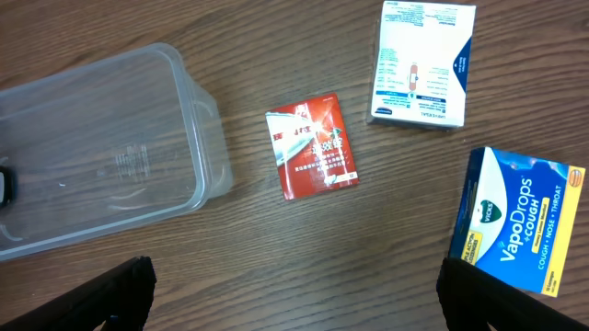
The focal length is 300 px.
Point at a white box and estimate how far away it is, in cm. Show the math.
Position in the image: (426, 28)
Endpoints: (377, 59), (467, 68)
Span in the image = √((467 - 377)² + (68 - 59)²) = 90 px
True span ≈ 7.9 cm
Distance from the camera = focal length · true span / span in the image = 300 · 7.9 / 90 = 26.3 cm
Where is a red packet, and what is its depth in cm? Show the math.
Position in the image: (316, 165)
Endpoints: (300, 102), (322, 191)
Span in the image = √((322 - 300)² + (191 - 102)²) = 92 px
True span ≈ 8.5 cm
Distance from the camera = focal length · true span / span in the image = 300 · 8.5 / 92 = 27.7 cm
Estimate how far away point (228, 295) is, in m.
0.31
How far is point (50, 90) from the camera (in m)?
0.25
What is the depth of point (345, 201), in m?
0.30
